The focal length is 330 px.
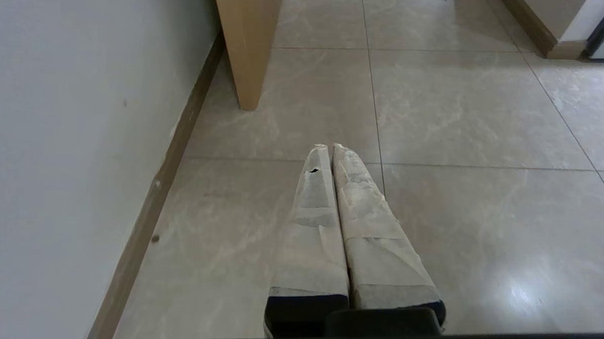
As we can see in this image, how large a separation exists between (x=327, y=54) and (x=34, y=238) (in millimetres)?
1133

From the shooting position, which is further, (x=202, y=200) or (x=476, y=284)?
(x=202, y=200)

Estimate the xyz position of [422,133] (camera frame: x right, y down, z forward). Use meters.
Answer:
(0.381, -0.113, 1.038)

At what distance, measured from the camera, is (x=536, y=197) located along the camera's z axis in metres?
0.877

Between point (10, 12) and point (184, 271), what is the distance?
57.0cm

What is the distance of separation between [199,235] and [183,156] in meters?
0.288

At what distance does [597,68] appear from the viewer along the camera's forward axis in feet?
4.052

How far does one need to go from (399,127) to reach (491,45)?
26.42 inches

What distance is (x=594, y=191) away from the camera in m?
0.887

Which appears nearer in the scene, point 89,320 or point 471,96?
point 89,320

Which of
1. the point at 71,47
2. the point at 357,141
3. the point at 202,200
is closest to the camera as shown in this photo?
the point at 71,47

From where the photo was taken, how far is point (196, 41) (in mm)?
1110

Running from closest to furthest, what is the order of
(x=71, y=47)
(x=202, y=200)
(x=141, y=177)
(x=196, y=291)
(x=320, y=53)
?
(x=71, y=47)
(x=196, y=291)
(x=141, y=177)
(x=202, y=200)
(x=320, y=53)

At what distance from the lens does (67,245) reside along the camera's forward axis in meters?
0.567

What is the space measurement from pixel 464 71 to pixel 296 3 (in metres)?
0.874

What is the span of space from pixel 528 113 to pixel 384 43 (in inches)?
23.89

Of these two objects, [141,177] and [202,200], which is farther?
[202,200]

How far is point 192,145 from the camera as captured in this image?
102.3cm

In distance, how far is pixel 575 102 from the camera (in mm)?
1115

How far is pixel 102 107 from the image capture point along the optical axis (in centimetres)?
64.8

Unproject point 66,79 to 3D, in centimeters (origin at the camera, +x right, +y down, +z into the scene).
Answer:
(-40.1, -15.3, 55.1)

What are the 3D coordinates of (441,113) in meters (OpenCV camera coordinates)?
(0.465, -0.188, 1.093)

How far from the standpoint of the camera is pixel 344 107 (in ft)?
3.680
